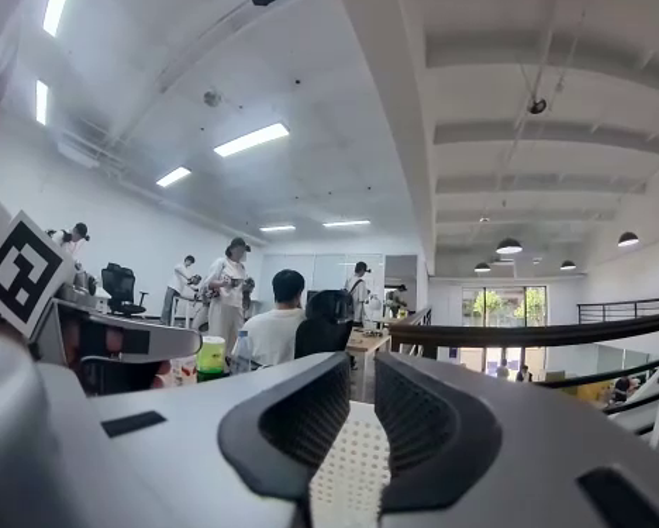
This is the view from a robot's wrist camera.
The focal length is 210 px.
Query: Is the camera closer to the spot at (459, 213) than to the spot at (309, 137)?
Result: no
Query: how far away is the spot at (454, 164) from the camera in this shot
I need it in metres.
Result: 3.23
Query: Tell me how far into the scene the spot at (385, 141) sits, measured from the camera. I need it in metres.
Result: 3.08
